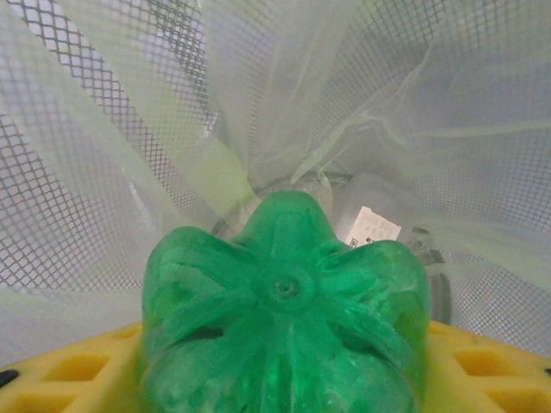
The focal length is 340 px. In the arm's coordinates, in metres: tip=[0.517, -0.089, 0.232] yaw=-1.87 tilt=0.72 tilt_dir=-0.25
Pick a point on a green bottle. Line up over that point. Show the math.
Green bottle: at (284, 327)
Spot straight below the gripper: (280, 334)
Gap right in the picture ≈ 0.002 m
Gap up in the picture ≈ 0.004 m
Picture right, in the arm's axes = (cos(yaw), sin(yaw)) = (cos(-1.87), sin(-1.87)) = (-0.295, -0.956)
Picture up, in the arm's axes = (-sin(yaw), cos(yaw)) = (0.956, -0.295)
Move = gap right * picture right + gap up * picture up = 0.002 * (-0.295, -0.956) + 0.004 * (0.956, -0.295) = (0.003, -0.003) m
New position = tip + move = (0.517, -0.089) + (0.003, -0.003) = (0.520, -0.092) m
Length of the move = sqrt(0.003^2 + (-0.003)^2) = 0.004 m
Lined up before moving (within 0.02 m)? 0.004 < 0.02, so yes
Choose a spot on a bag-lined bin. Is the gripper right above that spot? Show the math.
Bag-lined bin: at (258, 103)
Spot straight below the gripper: (280, 334)
Gap right in the picture ≈ -0.011 m
Gap up in the picture ≈ 0.108 m
Picture right, in the arm's axes = (cos(yaw), sin(yaw)) = (cos(-1.87), sin(-1.87)) = (-0.295, -0.956)
Picture up, in the arm's axes = (-sin(yaw), cos(yaw)) = (0.956, -0.295)
Move = gap right * picture right + gap up * picture up = -0.011 * (-0.295, -0.956) + 0.108 * (0.956, -0.295) = (0.106, -0.021) m
New position = tip + move = (0.517, -0.089) + (0.106, -0.021) = (0.623, -0.110) m
Length of the move = sqrt(0.106^2 + (-0.021)^2) = 0.108 m
Lined up (within 0.02 m)? 0.108 >= 0.02, so no
